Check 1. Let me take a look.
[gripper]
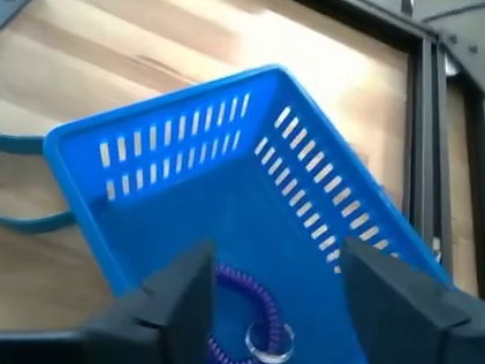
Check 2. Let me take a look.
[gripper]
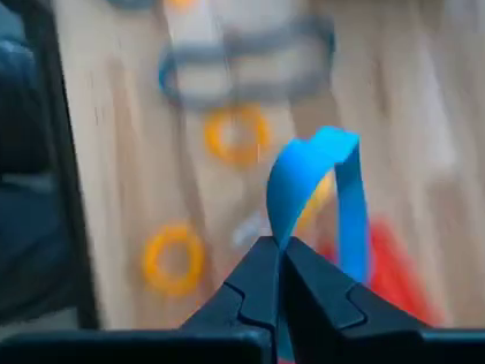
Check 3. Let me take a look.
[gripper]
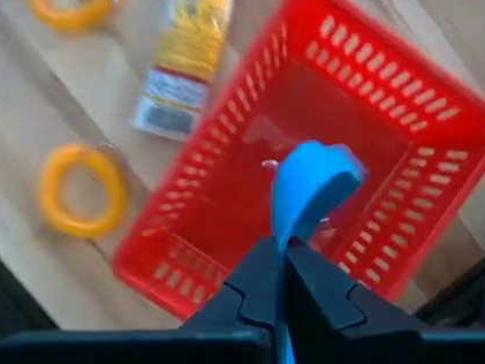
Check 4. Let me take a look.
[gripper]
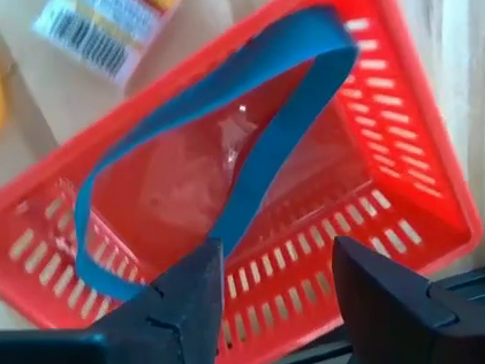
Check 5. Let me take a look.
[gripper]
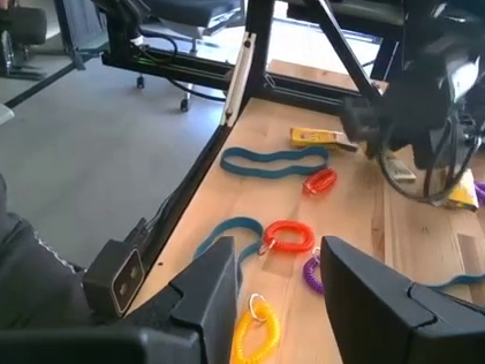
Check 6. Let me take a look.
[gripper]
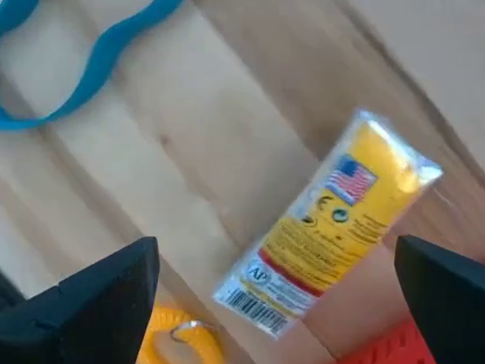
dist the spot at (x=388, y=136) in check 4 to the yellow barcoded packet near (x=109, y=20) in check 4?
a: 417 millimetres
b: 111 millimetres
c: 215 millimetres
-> b: 111 millimetres
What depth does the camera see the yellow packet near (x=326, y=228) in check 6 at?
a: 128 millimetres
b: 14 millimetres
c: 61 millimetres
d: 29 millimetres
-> a: 128 millimetres
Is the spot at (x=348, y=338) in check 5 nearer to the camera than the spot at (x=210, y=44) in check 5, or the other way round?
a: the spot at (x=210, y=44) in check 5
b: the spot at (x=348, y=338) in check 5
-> b: the spot at (x=348, y=338) in check 5
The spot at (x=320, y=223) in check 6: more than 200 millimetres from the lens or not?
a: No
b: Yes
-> a: No
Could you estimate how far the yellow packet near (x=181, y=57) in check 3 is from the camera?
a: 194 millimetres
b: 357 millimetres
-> a: 194 millimetres
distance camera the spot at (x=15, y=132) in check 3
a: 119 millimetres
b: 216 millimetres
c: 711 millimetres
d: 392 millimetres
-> b: 216 millimetres
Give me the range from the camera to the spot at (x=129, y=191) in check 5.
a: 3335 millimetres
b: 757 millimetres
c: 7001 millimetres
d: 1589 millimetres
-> d: 1589 millimetres
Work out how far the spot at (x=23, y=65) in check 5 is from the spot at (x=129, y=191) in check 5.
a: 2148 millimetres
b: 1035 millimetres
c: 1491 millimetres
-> c: 1491 millimetres
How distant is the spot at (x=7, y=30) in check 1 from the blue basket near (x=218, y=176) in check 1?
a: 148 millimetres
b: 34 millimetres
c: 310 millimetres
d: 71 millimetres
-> a: 148 millimetres
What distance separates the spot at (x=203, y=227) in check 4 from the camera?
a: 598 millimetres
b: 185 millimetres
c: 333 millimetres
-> b: 185 millimetres
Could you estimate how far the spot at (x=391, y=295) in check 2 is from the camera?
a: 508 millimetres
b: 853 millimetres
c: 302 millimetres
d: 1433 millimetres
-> c: 302 millimetres
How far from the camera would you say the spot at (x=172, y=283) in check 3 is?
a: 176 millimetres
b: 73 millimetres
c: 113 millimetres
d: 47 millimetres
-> a: 176 millimetres
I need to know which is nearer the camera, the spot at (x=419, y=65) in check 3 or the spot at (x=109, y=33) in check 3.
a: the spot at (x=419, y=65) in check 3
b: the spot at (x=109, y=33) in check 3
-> a: the spot at (x=419, y=65) in check 3
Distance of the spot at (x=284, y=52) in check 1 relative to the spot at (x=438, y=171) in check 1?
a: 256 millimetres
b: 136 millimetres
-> b: 136 millimetres
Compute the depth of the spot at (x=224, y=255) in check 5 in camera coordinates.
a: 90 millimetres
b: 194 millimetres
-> a: 90 millimetres
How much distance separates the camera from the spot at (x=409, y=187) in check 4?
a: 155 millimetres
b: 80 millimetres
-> a: 155 millimetres
